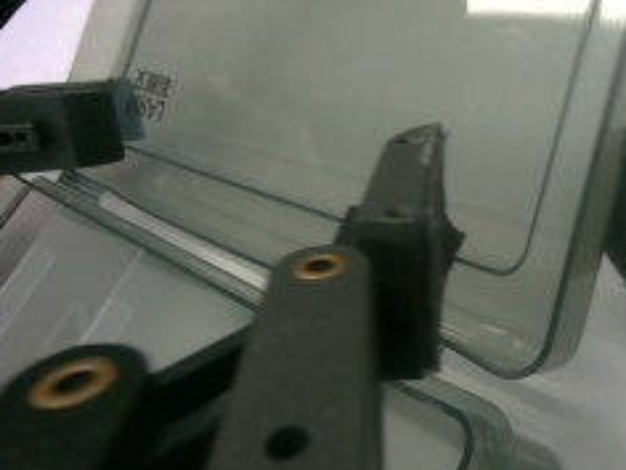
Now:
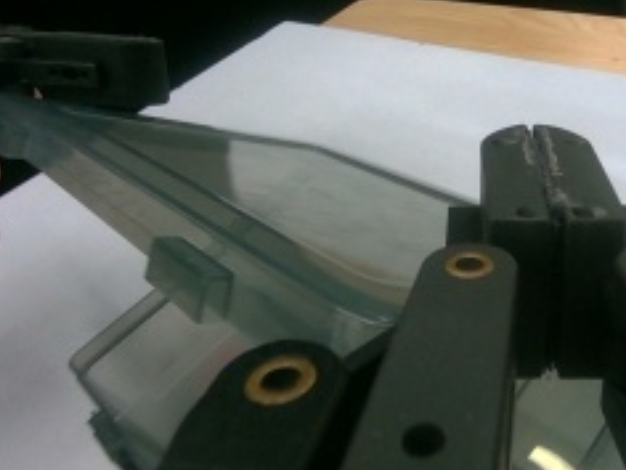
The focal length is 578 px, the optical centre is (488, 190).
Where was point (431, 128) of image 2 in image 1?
[205, 94]
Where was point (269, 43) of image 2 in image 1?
[40, 3]
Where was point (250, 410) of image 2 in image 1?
on the gripper
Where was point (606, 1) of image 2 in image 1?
out of view
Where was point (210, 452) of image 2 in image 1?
on the gripper
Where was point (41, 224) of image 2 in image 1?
out of view
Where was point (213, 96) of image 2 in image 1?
out of view
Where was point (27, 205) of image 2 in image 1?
out of view
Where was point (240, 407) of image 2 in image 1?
on the gripper
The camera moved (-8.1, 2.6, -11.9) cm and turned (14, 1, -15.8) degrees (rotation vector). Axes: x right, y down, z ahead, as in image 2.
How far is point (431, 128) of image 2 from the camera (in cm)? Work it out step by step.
In image 1: (205, 94)
Lens distortion: small
With the camera's turn undone = (205, 94) rotated by (-14, -1, 15.8) degrees = (217, 161)
Shift in x = 217 − 431 = -214 px
Pixels from centre = 217 − 488 = -271 px
Depth = (focal length × move right − pixels from centre × move ahead) / shift = (578 × (-8.1) − (-271) × (-11.9)) / (-214) = (-4681.8 − 3224.9) / (-214) = -7906.7 / (-214) = 36.9 cm
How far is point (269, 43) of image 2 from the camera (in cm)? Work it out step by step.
In image 1: (40, 3)
Lens distortion: small
With the camera's turn undone = (40, 3) rotated by (-14, -1, 15.8) degrees = (101, 40)
Shift in x = 101 − 269 = -168 px
Pixels from centre = 101 − 488 = -387 px
Depth = (focal length × move right − pixels from centre × move ahead) / shift = (578 × (-8.1) − (-387) × (-11.9)) / (-168) = (-4681.8 − 4605.3) / (-168) = -9287.1 / (-168) = 55.3 cm
